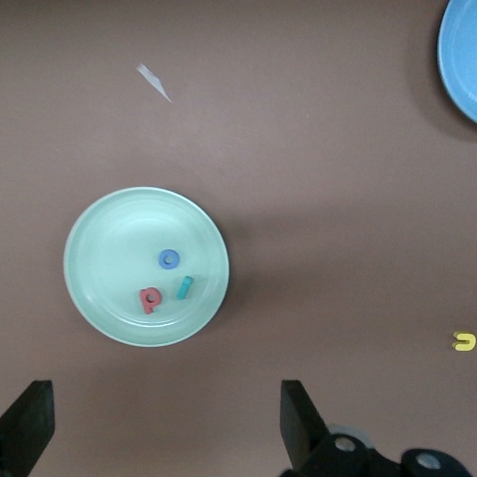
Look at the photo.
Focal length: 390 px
Move the green plate located at 117,238, not the camera: which way, horizontally, gets it centred in the image?

Right

In the image, should the green plate located at 117,238 move up or down to reach the blue plate located at 473,34?

Up

Would moving the blue plate located at 473,34 left or right bring it to the horizontal centre of the image?

Left

